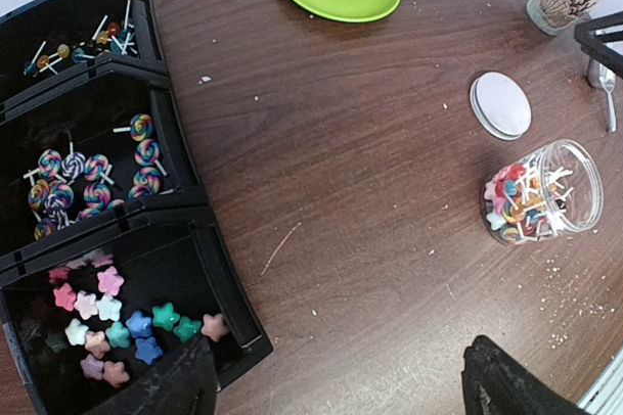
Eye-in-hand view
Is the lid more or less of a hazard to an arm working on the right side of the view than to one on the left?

More

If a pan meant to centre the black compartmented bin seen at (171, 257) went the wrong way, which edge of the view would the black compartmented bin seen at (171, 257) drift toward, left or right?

Left

